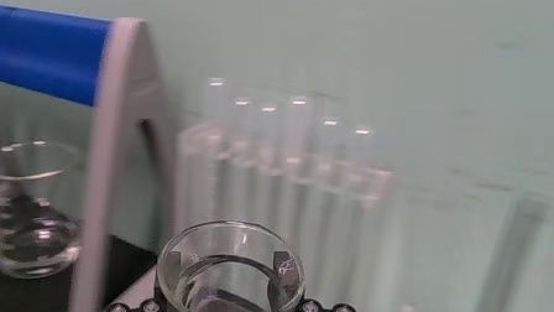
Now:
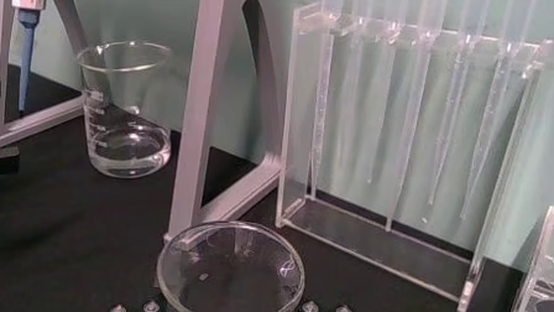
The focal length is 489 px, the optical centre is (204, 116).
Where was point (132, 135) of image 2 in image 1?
[40, 231]
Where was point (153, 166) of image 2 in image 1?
[61, 262]
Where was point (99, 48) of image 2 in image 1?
[10, 147]
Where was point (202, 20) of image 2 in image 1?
[96, 143]
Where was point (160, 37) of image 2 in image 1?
[70, 133]
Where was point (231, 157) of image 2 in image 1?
[136, 254]
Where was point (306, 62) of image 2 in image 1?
[195, 177]
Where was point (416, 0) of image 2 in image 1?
[282, 131]
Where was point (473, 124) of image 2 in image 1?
[342, 229]
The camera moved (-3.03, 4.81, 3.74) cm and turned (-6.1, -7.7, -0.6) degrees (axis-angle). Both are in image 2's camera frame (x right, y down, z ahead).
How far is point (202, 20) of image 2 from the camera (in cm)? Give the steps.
Same point in image 1: (96, 143)
Lens distortion: small
Corrected for the turn = (96, 143) rotated by (6.1, 7.7, 0.6) degrees = (163, 90)
Disparity in y = 90 − 20 = 70 px
Pixels from centre = 90 − 116 = -26 px
Depth = (focal length × move down − pixels from centre × move ahead) ÷ disparity = (489 × 4.81 − (-26) × 3.74) ÷ 70 = (2352.09 − (-97.24)) ÷ 70 = 2449.33 ÷ 70 = 35.0 cm
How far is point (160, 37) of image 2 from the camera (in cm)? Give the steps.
Same point in image 1: (70, 133)
Lens distortion: small
Corrected for the turn = (70, 133) rotated by (6.1, 7.7, 0.6) degrees = (138, 80)
Disparity in y = 80 − 37 = 43 px
Pixels from centre = 80 − 116 = -36 px
Depth = (focal length × move down − pixels from centre × move ahead) ÷ disparity = (489 × 4.81 − (-36) × 3.74) ÷ 43 = (2352.09 − (-134.64)) ÷ 43 = 2486.73 ÷ 43 = 57.8 cm
